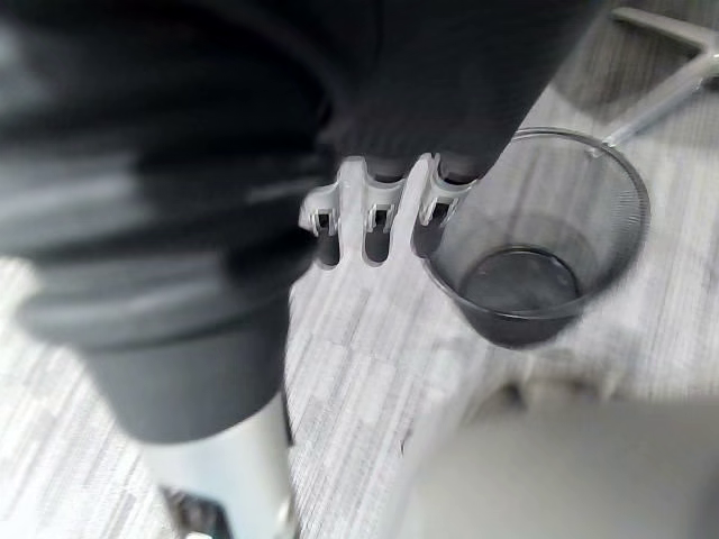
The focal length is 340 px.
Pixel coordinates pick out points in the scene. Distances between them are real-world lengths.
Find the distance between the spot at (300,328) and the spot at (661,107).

Estimated: 29.0 inches.

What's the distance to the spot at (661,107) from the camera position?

21.0 inches, roughly.

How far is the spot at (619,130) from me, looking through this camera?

Close to 22.0 inches.

